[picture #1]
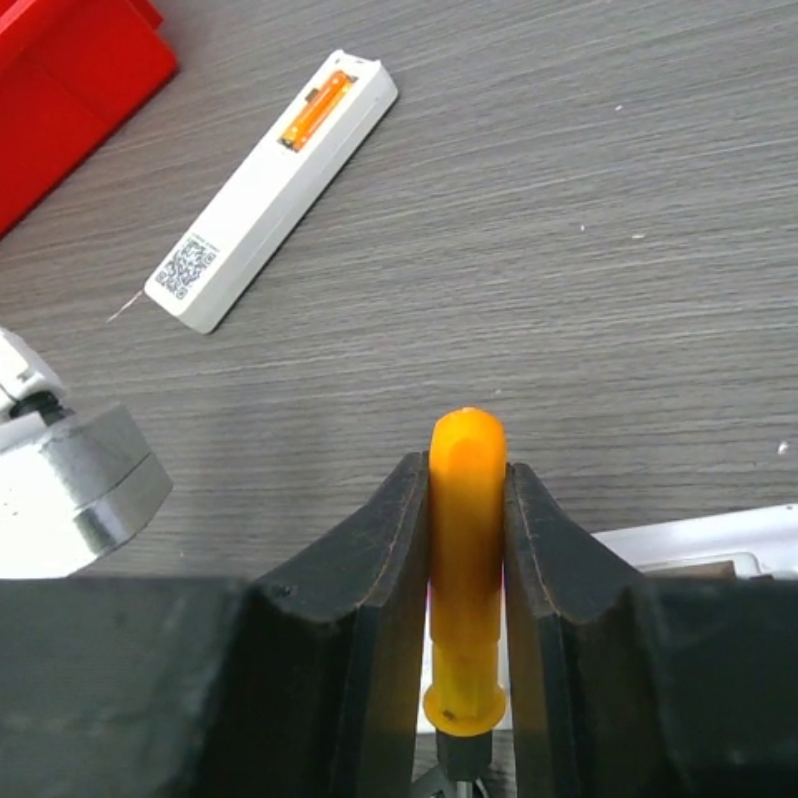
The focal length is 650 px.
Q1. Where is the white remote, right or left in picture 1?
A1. left

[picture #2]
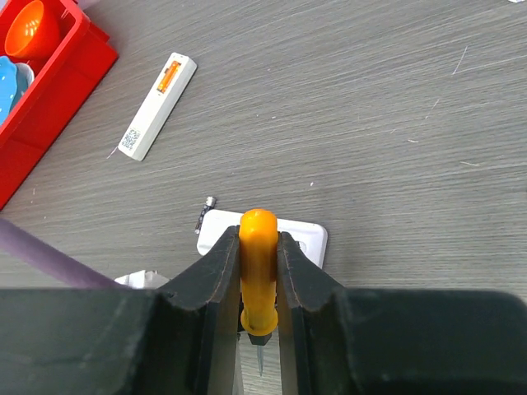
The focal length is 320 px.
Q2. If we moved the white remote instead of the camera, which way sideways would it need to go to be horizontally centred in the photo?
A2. right

